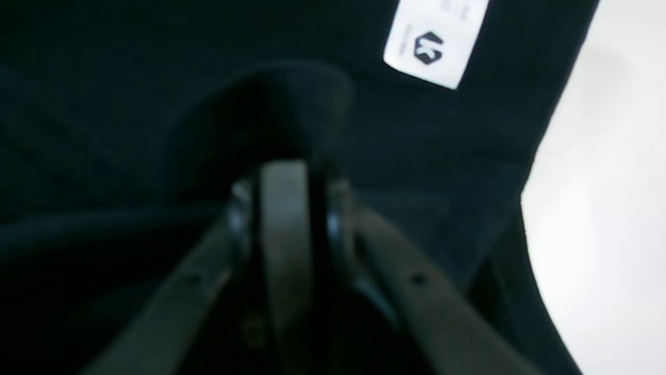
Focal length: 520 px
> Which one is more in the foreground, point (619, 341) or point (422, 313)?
point (422, 313)
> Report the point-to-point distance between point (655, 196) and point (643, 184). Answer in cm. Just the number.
0.7
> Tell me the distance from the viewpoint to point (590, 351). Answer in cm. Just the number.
20.3
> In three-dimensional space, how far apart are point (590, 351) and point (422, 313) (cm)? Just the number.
16.5
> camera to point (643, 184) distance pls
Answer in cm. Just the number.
22.8
